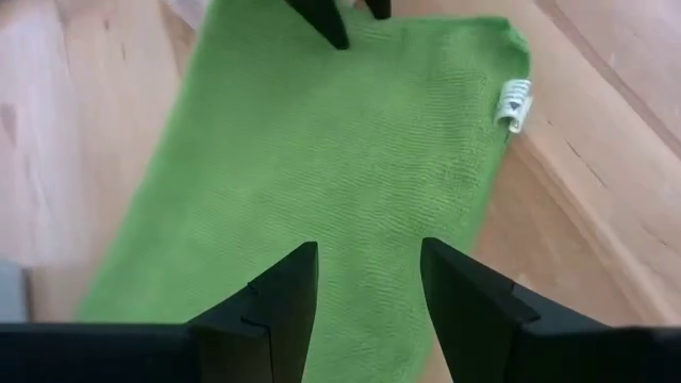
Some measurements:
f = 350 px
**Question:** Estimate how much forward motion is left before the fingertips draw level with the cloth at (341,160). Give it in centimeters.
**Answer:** 8.5cm

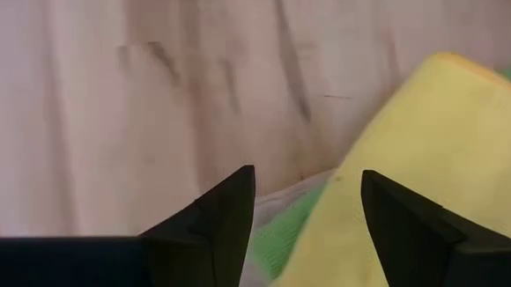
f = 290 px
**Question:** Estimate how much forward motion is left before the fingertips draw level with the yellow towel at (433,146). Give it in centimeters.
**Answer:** 3.0cm

